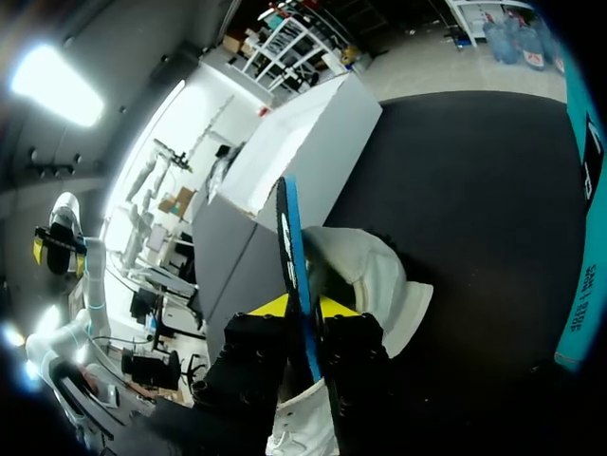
Query: For this image, is the camera closer to the spot at (399, 79) or not, when compared with the spot at (298, 99)?
Result: no
Query: For this image, is the camera closer to the spot at (396, 278) or not, when compared with the spot at (423, 137)?
Result: yes
Query: For this image, is the camera closer to the spot at (394, 355) or not, when compared with the spot at (335, 277)?
Result: no
